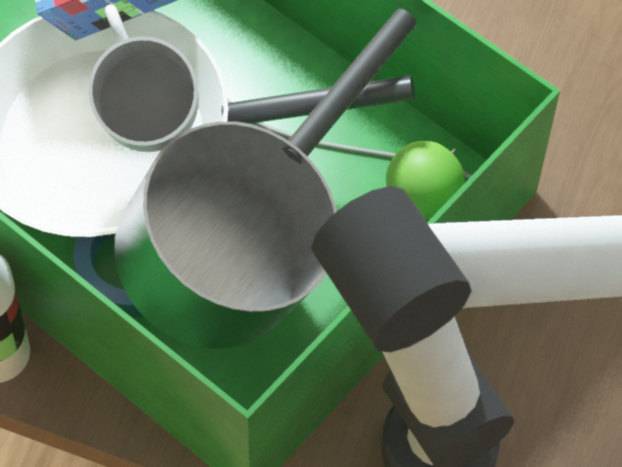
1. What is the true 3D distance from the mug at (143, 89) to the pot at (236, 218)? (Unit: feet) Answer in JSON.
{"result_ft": 0.5}
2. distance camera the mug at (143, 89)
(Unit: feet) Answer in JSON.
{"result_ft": 5.5}
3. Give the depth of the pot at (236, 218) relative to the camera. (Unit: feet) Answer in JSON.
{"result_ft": 5.5}
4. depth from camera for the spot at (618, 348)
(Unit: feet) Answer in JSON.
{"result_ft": 5.6}
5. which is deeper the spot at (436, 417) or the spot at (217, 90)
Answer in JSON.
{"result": "spot at (217, 90)"}
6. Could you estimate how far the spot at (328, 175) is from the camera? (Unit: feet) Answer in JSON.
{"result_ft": 5.9}
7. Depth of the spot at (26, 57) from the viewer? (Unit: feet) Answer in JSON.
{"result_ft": 5.8}
